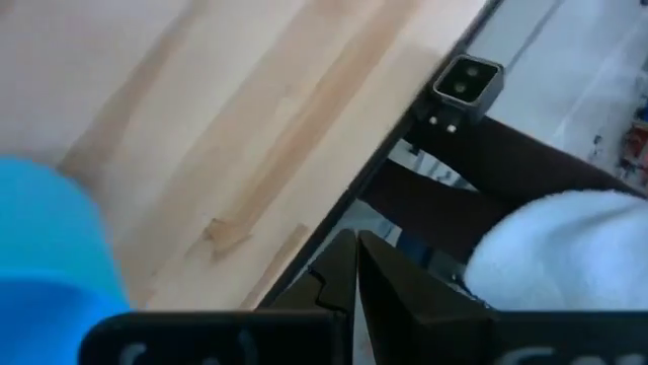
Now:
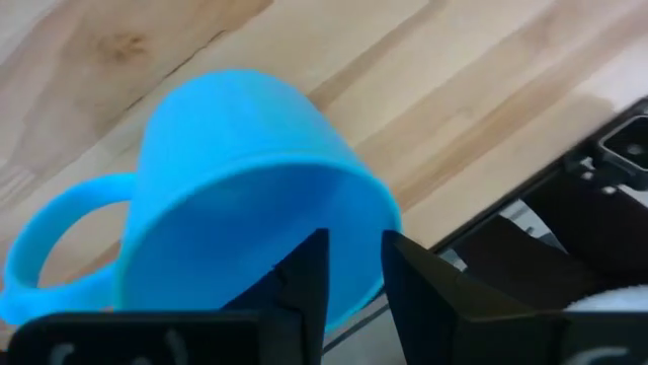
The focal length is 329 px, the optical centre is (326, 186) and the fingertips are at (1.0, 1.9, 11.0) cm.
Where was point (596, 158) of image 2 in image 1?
[436, 102]
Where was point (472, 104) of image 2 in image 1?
[295, 81]
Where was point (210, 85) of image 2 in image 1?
out of view
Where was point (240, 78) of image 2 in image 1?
out of view
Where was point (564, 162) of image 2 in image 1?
[414, 112]
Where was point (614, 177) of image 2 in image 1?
[452, 117]
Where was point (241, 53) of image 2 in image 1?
out of view
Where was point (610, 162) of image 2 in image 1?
[446, 103]
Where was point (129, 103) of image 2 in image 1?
out of view
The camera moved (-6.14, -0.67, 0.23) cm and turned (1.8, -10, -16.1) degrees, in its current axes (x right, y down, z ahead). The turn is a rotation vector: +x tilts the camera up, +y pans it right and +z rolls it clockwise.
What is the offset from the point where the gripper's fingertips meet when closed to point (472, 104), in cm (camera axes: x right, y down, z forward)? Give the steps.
In image 1: (295, 81)
Lens distortion: small
Without the rotation = (295, 81) rotated by (-1.8, 10, 16.1) degrees = (381, 95)
Shift in x = 381 - 472 = -91 px
Pixels from centre = 381 - 326 = 55 px
Depth = (focal length × move right - pixels from centre × move ahead) / shift = (329 × (-6.14) - 55 × 0.23) / (-91) = (-2020.06 - 12.65) / (-91) = -2032.71 / (-91) = 22.3 cm
Right of the camera = (x - centre x) × depth / focal length = (472 - 326) × 22.3 / 329 = 9.9 cm
Down from the camera = (y - centre y) × depth / focal length = (104 - 186) × 22.3 / 329 = -5.6 cm
From the fingertips = (right, down, depth) - fingertips = (9.9, -5.6, 22.3) - (1.0, 1.9, 11.0) = (8.9, -7.5, 11.3) cm
Is that point where the fingertips would close? no
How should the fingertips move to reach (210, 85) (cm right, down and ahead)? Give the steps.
In image 1: out of view, so can't triangulate
Depth by eye ≈ 13.5 cm
Right of the camera = (x - centre x) × depth / focal length = (210 - 326) × 13.5 / 329 = -4.8 cm
Down from the camera = (y - centre y) × depth / focal length = (85 - 186) × 13.5 / 329 = -4.1 cm
From the fingertips = (right, down, depth) - fingertips = (-4.8, -4.1, 13.5) - (1.0, 1.9, 11.0) = (-5.8, -6.0, 2.5) cm
Is that point where the fingertips would close? no
